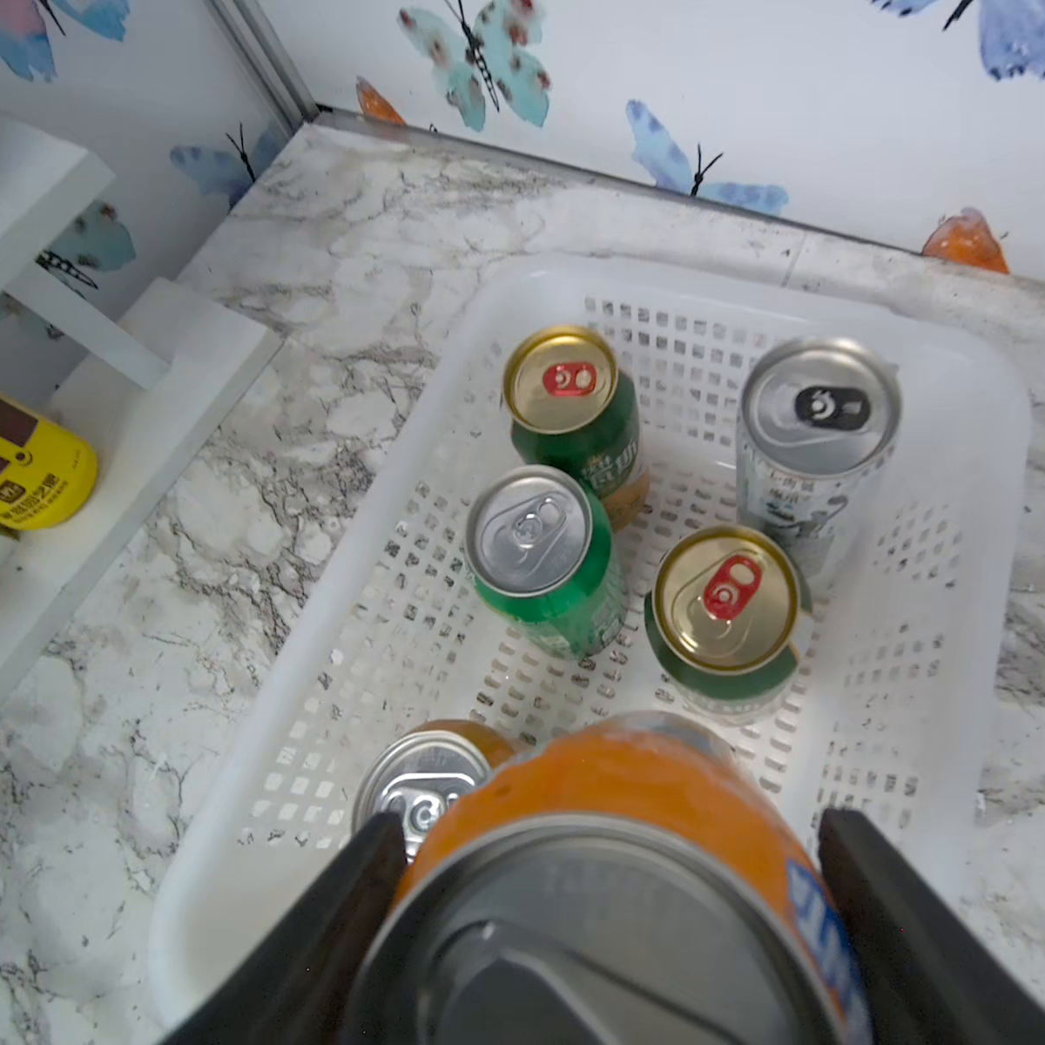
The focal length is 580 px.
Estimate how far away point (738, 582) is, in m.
0.217
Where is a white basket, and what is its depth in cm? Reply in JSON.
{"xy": [396, 655], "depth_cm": 29.1}
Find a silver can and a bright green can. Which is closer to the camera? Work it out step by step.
Silver can: pixel (819, 394), depth: about 20.7 cm
Bright green can: pixel (535, 535), depth: about 24.0 cm
Compare the depths: 20.7 < 24.0
Answer: silver can
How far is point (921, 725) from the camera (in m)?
0.220
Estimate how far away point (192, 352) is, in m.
0.459
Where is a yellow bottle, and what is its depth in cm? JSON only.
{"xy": [18, 473], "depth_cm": 36.8}
